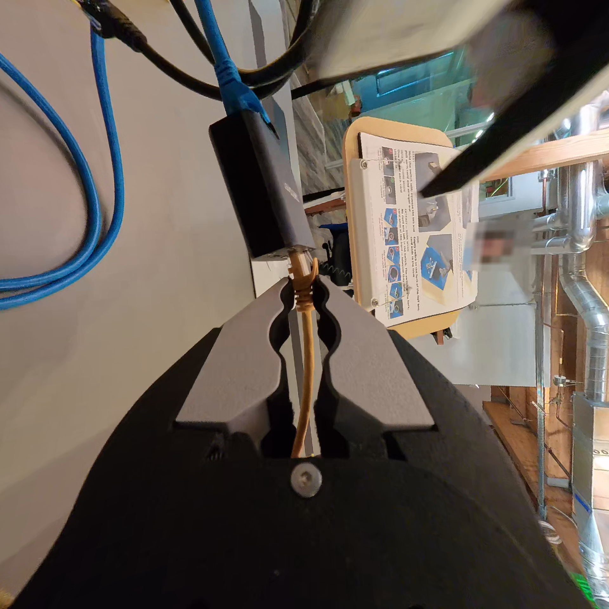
(1) distance camera the point at (475, 363)
No need to be exact.
Solution: ~4.28 m
(2) Can you tell how much farther the camera is from the point at (335, 165) than from the point at (277, 372)? No need to be exact.
Solution: ~3.85 m
(3) Taking the point at (70, 494) as the closer one, how much farther is the point at (479, 371)? No need to be exact.
Solution: ~4.12 m
(4) In this picture, how far from the camera is the point at (5, 389)? No need to be exact.
Solution: ~0.14 m
(5) Tell me how far into the scene the point at (54, 197) sits, measured from the camera. No need to be exact.
Solution: ~0.17 m
(6) how far apart the point at (70, 494) and the point at (277, 372)
No need to be exact.
Solution: ~0.19 m
(7) In three-dimensional space, how far apart are the point at (475, 363) and the point at (54, 197)? No need to be exact.
Solution: ~5.22 m
